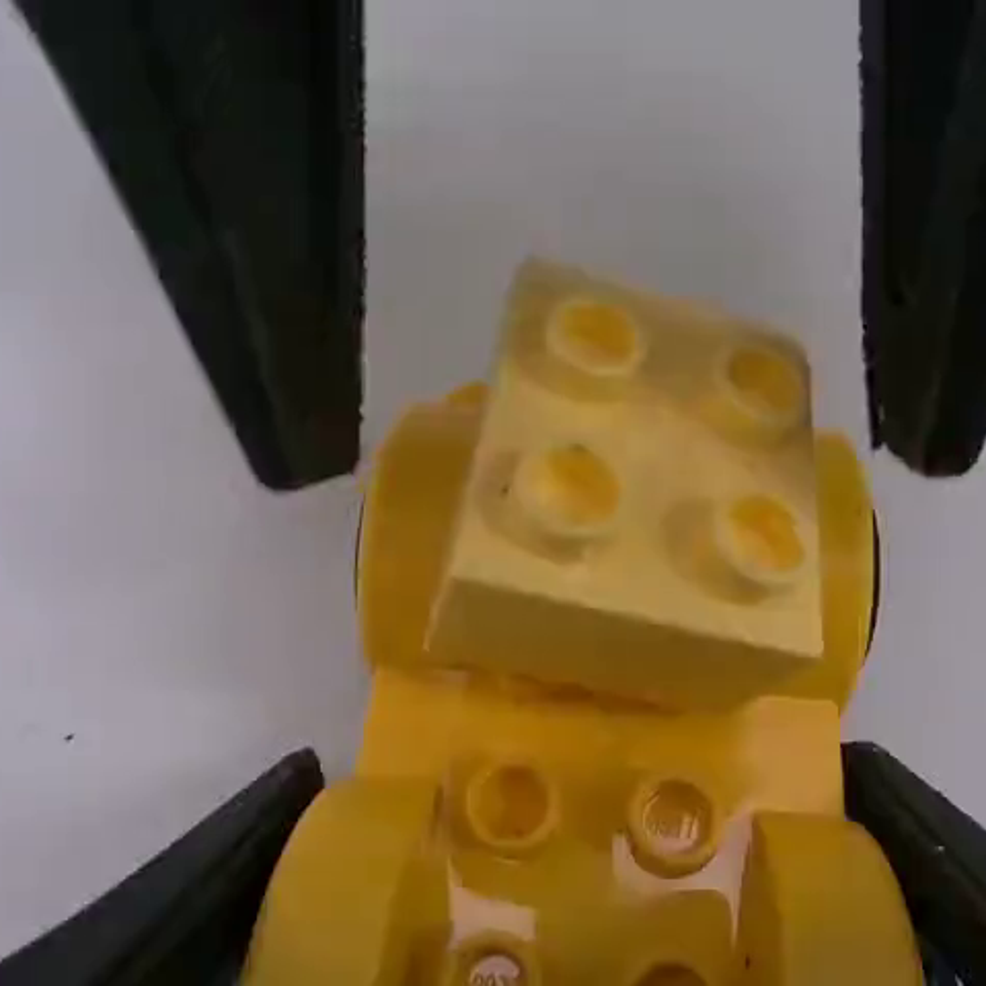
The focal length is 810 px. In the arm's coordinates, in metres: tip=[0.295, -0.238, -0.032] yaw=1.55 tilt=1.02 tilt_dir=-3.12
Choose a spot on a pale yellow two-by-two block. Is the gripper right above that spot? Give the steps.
Pale yellow two-by-two block: at (625, 496)
Where the gripper would land: (582, 791)
Error right in the picture ~ 0.007 m
Error up in the picture ~ 0.015 m
Picture right, in the arm's axes = (cos(yaw), sin(yaw)) = (cos(1.55), sin(1.55)) = (0.021, 1.000)
Picture up, in the arm's axes = (-sin(yaw), cos(yaw)) = (-1.000, 0.021)
Move = error right * picture right + error up * picture up = 0.007 * (0.021, 1.000) + 0.015 * (-1.000, 0.021) = (-0.015, 0.007) m
Target = tip + move = (0.295, -0.238) + (-0.015, 0.007) = (0.280, -0.231) m
Distance to move = sqrt((-0.015)**2 + 0.007**2) = 0.017 m
Lined up (within 0.02 m)? 0.017 < 0.02, so yes
